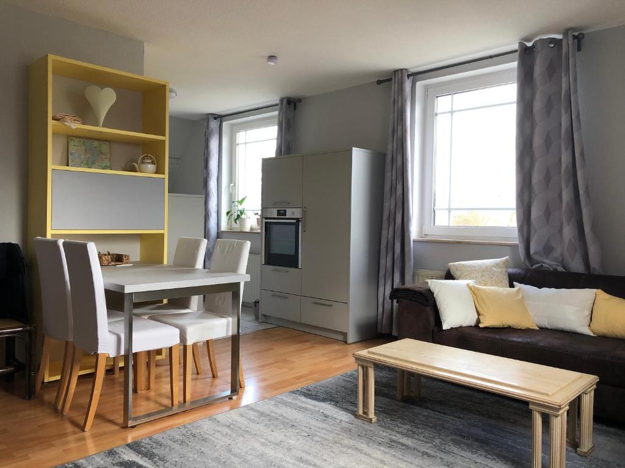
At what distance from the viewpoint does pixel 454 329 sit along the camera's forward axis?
3.44m

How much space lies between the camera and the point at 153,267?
351 cm

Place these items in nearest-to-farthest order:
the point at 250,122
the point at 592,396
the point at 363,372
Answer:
1. the point at 592,396
2. the point at 363,372
3. the point at 250,122

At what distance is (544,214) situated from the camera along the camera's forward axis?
12.6ft

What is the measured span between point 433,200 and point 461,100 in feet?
3.00

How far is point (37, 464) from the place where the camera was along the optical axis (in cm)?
224

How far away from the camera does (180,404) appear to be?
2936mm

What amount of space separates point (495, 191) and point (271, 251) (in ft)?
7.35

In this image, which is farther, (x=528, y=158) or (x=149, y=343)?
(x=528, y=158)

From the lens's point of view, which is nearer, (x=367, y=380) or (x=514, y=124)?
(x=367, y=380)

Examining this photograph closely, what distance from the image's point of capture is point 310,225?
485 cm

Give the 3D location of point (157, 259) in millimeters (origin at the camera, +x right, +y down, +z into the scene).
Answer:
(-1179, 193, 3941)

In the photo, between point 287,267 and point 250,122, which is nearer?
point 287,267

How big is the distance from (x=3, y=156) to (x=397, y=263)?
10.3 feet

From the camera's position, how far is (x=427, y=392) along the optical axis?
330 cm

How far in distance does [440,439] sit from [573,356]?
0.94 m

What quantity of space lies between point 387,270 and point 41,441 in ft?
9.90

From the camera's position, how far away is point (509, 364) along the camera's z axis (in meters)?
2.58

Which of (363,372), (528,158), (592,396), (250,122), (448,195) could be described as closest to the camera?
(592,396)

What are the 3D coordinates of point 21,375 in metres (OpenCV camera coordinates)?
(-1.94, 0.94, 3.45)

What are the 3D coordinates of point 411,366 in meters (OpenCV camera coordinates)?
(0.49, 0.66, 2.56)

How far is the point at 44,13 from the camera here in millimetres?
3541

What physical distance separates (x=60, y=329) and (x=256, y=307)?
3.05 meters
